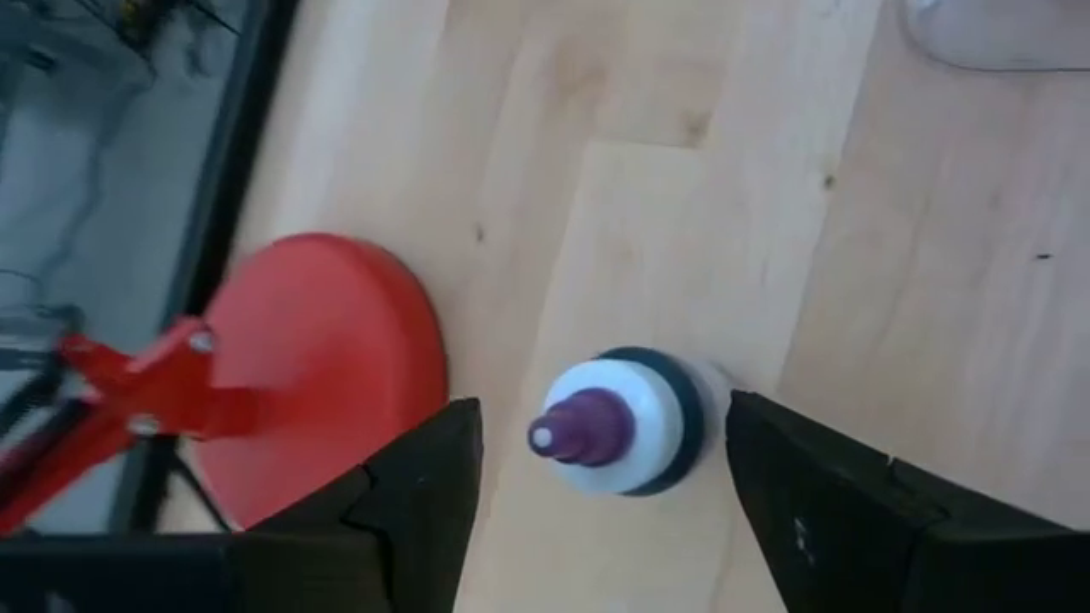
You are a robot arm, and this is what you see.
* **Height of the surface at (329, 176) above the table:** 0.0 centimetres
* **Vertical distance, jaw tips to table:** 9.3 centimetres
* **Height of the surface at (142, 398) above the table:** 8.1 centimetres
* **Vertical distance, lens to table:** 19.7 centimetres
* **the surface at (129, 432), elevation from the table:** 8.1 centimetres
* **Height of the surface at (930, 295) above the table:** 0.0 centimetres
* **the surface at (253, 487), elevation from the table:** 2.9 centimetres
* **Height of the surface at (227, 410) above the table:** 4.5 centimetres
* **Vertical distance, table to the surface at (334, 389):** 2.8 centimetres
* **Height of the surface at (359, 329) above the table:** 2.7 centimetres
